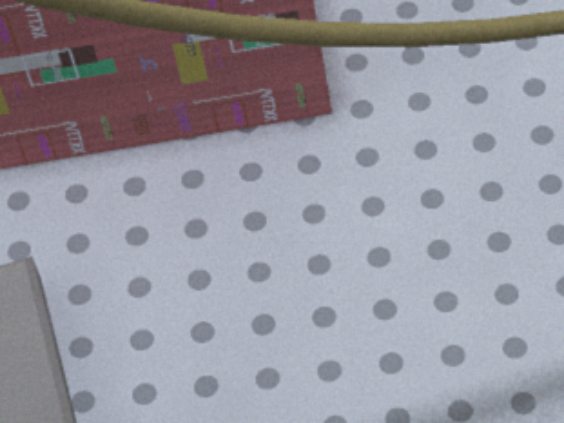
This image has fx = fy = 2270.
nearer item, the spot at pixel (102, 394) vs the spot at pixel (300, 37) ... the spot at pixel (300, 37)
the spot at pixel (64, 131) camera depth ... 60.0 centimetres
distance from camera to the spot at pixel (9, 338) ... 56.6 centimetres
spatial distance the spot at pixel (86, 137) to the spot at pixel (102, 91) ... 2.0 centimetres
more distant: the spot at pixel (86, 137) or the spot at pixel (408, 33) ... the spot at pixel (86, 137)
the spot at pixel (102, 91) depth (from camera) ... 58.7 centimetres
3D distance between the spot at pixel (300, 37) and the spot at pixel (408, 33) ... 2.3 centimetres
